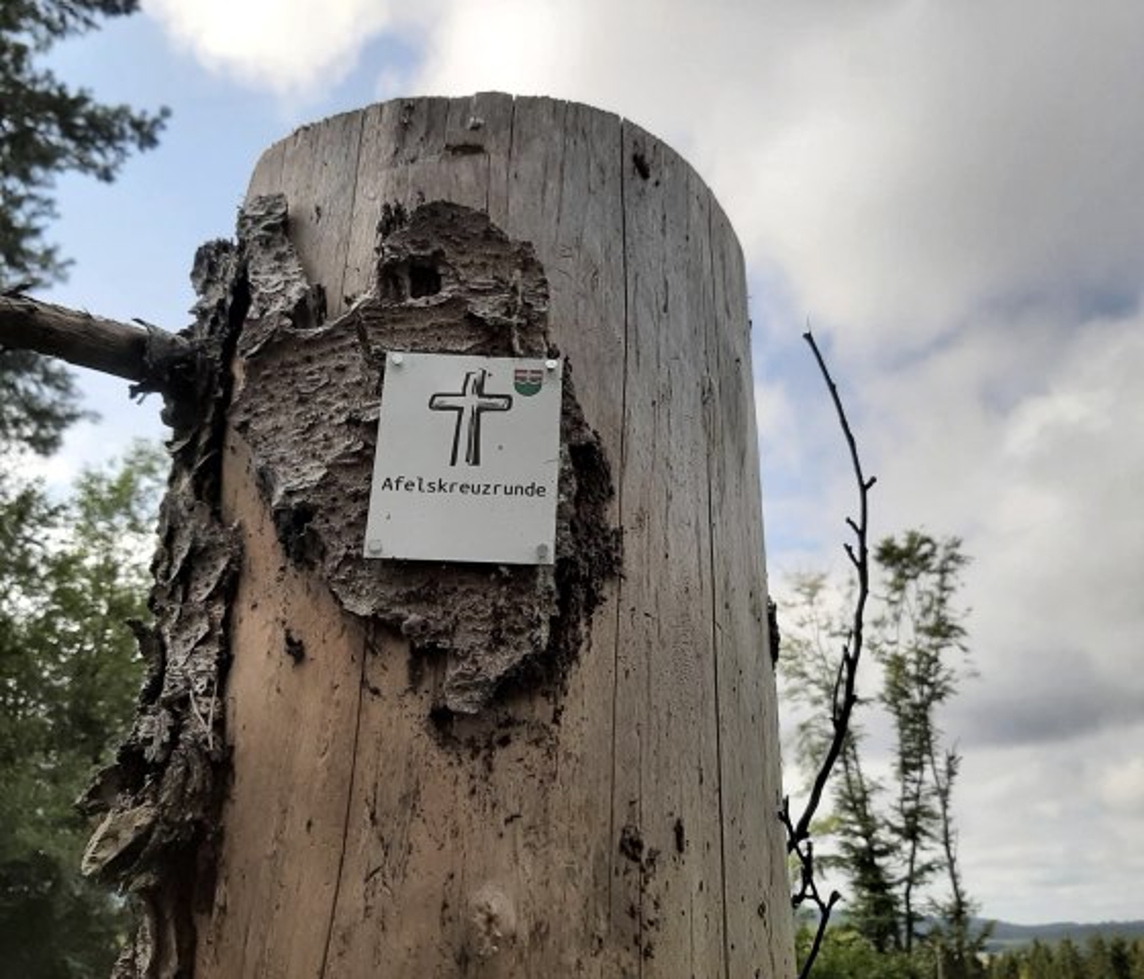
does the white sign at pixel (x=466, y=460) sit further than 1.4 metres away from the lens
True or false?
false
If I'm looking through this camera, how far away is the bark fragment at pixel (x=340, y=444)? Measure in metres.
0.697 metres
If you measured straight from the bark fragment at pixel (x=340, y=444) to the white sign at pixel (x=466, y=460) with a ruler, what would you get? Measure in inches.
2.5 inches
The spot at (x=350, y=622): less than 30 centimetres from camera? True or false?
false
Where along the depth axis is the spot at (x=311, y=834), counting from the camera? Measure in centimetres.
64.6 centimetres
